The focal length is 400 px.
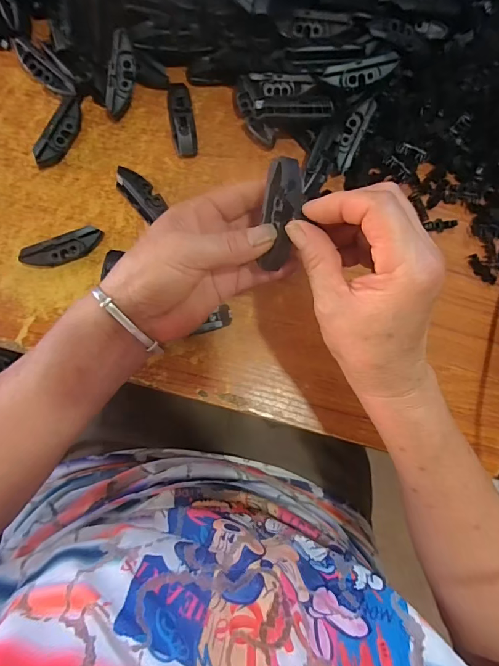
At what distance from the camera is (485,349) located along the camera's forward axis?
15.09 inches

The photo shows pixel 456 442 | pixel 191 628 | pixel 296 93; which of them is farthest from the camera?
pixel 296 93

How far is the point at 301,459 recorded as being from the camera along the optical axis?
45.7 centimetres

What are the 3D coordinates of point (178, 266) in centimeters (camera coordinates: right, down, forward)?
(-4.4, -4.1, 24.4)

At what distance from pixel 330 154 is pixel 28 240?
289 millimetres

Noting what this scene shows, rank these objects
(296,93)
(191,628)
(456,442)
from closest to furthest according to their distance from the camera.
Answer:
(191,628) → (456,442) → (296,93)

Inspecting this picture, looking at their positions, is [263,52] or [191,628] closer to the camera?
[191,628]

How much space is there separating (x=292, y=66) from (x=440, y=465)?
34.7 centimetres

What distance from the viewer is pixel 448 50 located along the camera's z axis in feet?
1.295

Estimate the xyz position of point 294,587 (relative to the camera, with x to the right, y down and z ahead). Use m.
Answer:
(0.026, 0.146, 0.227)

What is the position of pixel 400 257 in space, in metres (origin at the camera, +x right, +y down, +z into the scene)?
(0.079, -0.039, 0.207)

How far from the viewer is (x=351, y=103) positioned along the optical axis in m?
0.370

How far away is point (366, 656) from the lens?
0.204 m

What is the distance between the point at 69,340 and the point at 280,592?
0.194 meters

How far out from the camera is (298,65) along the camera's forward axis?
0.355m

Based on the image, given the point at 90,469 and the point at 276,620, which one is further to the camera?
the point at 90,469

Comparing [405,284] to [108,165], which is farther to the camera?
[108,165]

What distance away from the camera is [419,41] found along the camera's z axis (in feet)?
1.242

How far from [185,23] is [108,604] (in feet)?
1.485

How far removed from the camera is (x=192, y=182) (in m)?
0.380

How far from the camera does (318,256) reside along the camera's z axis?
9.40 inches

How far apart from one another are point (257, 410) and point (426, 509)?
154 mm

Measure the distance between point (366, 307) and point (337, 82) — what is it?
25.1 cm
